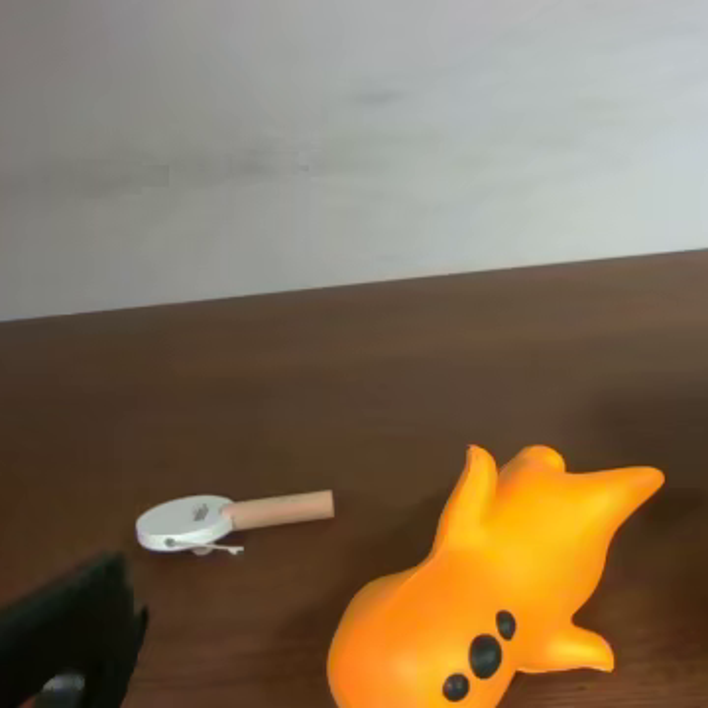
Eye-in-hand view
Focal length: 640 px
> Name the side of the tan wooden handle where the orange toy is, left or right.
Right.
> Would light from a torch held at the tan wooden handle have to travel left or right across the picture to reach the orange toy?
Right.
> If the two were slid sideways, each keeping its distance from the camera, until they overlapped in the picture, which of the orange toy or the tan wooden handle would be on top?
The orange toy.
